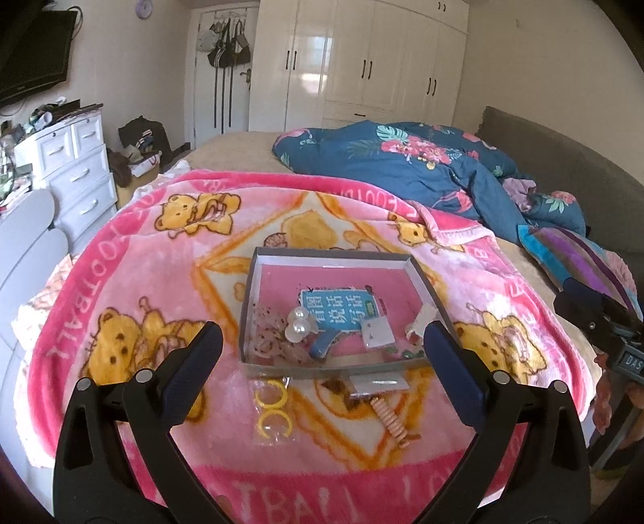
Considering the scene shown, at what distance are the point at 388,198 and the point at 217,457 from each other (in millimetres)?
647

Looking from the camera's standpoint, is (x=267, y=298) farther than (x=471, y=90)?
No

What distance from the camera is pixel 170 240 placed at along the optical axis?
17.10 inches

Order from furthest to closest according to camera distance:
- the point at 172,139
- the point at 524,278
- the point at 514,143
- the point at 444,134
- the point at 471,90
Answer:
the point at 172,139
the point at 471,90
the point at 514,143
the point at 444,134
the point at 524,278

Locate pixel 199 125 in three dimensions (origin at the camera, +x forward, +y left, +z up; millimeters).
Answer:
(2719, 1662, 1774)

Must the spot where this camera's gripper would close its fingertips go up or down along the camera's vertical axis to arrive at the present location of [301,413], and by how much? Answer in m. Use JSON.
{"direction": "down", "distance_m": 0.145}

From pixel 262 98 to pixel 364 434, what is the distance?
2.765 meters

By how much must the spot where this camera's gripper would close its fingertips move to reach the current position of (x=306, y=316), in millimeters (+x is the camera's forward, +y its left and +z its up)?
(182, 19, -42)

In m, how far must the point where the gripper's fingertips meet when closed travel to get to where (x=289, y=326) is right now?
0.181

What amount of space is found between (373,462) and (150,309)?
1.231ft

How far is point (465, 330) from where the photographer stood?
36.9 centimetres

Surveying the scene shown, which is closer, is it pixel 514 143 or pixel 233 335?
pixel 233 335

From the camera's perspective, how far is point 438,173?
657mm

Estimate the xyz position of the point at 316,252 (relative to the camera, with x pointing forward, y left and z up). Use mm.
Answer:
(446, 9, 7)

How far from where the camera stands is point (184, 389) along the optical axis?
6.7 centimetres

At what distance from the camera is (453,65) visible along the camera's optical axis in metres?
1.943

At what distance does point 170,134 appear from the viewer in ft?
7.675

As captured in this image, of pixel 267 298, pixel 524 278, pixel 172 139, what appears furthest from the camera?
pixel 172 139

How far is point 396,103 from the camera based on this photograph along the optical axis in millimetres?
2301

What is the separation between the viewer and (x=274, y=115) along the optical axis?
7.545 ft

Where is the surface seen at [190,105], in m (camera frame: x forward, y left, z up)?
(2.496, 1.741, 2.010)

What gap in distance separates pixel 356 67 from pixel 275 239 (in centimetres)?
251.1

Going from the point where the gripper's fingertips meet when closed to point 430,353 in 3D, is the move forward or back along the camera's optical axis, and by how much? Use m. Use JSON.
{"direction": "back", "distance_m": 0.032}

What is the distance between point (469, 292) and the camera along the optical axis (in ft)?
1.462

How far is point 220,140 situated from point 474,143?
56.77 inches

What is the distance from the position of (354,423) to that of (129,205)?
633mm

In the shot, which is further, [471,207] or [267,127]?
[267,127]
